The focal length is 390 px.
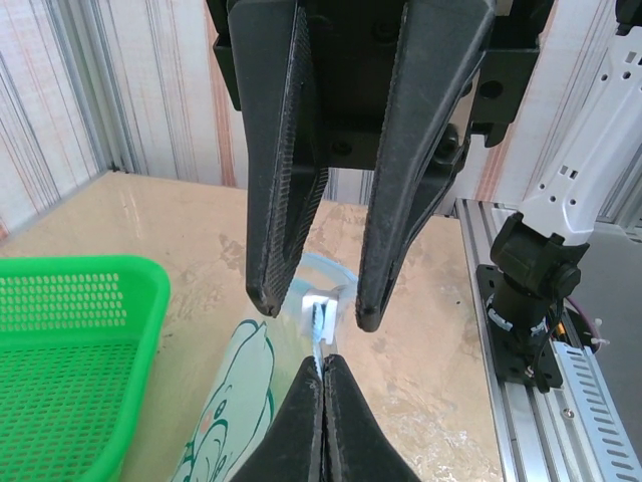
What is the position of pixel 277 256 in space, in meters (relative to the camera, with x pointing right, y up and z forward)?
(-0.010, -0.005, 0.101)

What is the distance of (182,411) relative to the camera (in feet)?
1.28

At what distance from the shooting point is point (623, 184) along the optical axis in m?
0.68

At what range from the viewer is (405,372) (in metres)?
0.44

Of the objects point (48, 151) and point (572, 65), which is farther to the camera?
point (48, 151)

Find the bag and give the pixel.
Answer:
(236, 402)

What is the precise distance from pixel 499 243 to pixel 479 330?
0.12 meters

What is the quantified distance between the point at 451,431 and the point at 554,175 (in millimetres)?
274

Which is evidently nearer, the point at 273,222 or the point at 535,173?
the point at 273,222

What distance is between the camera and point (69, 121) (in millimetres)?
736

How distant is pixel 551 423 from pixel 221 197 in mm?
603

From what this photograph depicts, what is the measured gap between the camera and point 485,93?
12.3cm

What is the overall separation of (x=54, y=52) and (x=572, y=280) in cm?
86.7

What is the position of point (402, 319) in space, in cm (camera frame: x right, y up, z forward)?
(11.0, -10.4, 50.3)

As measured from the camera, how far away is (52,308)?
17.31 inches

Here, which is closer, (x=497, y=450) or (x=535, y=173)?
(x=497, y=450)

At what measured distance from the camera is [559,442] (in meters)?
0.38

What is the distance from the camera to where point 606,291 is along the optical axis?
56.1cm
